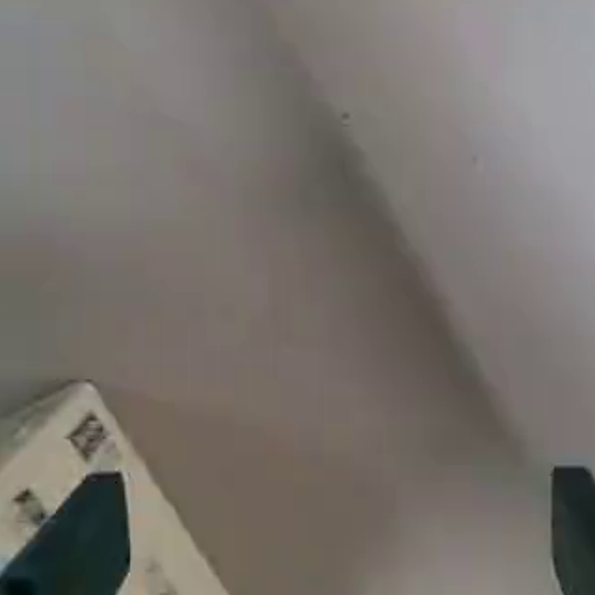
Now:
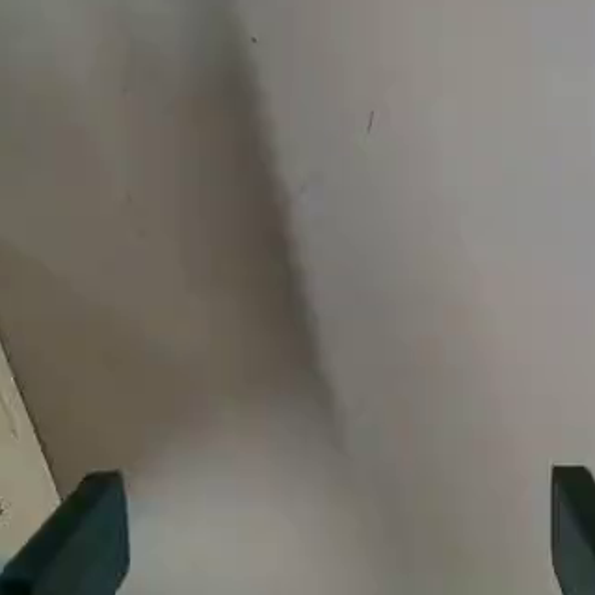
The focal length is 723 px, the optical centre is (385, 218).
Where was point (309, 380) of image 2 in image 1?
[490, 434]
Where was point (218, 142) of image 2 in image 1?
[339, 226]
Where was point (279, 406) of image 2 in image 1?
[469, 473]
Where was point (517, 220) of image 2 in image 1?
out of view
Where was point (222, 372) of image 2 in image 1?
[403, 458]
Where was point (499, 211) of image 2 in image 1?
out of view
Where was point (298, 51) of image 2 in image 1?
[390, 116]
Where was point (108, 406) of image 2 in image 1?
[298, 538]
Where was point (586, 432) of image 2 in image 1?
out of view
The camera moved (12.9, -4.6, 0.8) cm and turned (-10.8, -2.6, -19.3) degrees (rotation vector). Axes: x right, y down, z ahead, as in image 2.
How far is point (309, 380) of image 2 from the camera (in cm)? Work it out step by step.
Match in image 1: (490, 434)
Lens distortion: small
Without the rotation = (490, 434) rotated by (10.8, 2.6, 19.3) degrees = (466, 322)
Disparity in x = 466 - 309 = 157 px
Pixels from centre = 466 - 385 = 81 px
Depth = (focal length * move right - pixels from centre * move ahead) / disparity = (723 * 12.9 - 81 * 0.8) / 157 = (9326.7 - 64.8) / 157 = 9261.9 / 157 = 59.0 cm
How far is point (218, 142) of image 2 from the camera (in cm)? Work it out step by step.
Match in image 1: (339, 226)
Lens distortion: small
Without the rotation = (339, 226) rotated by (10.8, 2.6, 19.3) degrees = (394, 81)
Disparity in x = 394 - 218 = 176 px
Pixels from centre = 394 - 385 = 9 px
Depth = (focal length * move right - pixels from centre * move ahead) / disparity = (723 * 12.9 - 9 * 0.8) / 176 = (9326.7 - 7.2) / 176 = 9319.5 / 176 = 53.0 cm
